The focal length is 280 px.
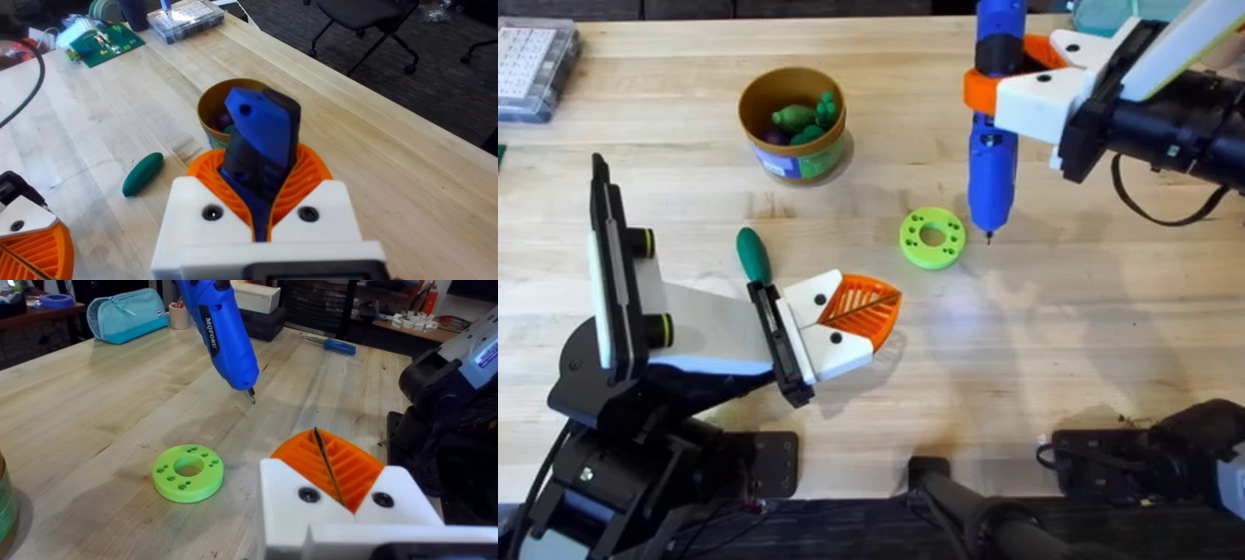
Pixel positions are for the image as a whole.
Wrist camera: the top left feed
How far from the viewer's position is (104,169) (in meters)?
0.52

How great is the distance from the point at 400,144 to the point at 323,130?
136 millimetres

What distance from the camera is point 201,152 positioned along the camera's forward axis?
53.2 centimetres

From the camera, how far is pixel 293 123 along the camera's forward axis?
0.514 ft

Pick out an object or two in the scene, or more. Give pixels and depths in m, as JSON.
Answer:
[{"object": "screwdriver", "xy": [260, 148], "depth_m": 0.161}]

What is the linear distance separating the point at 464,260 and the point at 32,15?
1470mm

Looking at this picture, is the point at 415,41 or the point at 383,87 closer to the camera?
the point at 383,87

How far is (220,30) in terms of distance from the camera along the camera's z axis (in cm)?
81.9

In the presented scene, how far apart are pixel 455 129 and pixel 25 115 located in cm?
193.4

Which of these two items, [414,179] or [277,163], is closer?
[277,163]

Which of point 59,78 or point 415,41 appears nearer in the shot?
point 59,78

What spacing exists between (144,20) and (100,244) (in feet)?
2.16

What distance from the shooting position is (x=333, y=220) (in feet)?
0.41

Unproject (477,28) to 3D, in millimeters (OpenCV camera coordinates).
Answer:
(1799, -862, 2272)

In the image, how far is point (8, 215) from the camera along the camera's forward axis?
0.894ft

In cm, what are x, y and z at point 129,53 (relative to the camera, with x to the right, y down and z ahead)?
(-33.3, -22.5, 77.2)

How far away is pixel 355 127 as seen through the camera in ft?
1.79

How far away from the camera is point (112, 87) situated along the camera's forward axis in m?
0.68
